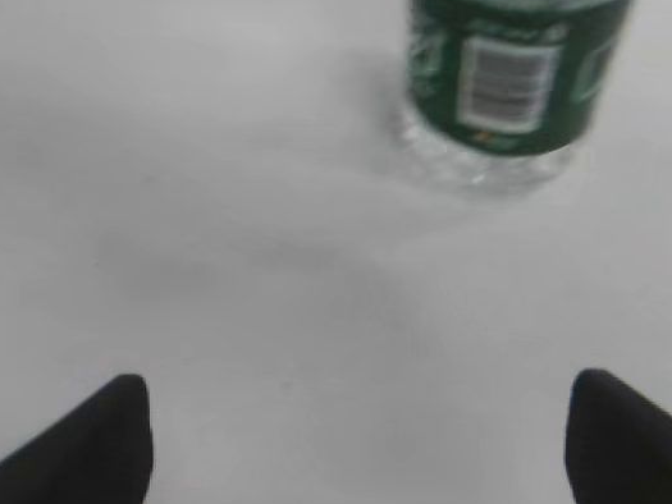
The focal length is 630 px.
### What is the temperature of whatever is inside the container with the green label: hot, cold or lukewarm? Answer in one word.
Unknown

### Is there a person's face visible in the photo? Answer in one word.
No

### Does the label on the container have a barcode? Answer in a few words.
Yes, it has one.

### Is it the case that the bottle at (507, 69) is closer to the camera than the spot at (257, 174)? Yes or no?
Yes.

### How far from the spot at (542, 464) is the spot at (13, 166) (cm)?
Looks like 20.5 cm.

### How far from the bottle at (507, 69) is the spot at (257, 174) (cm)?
About 9.3 cm.

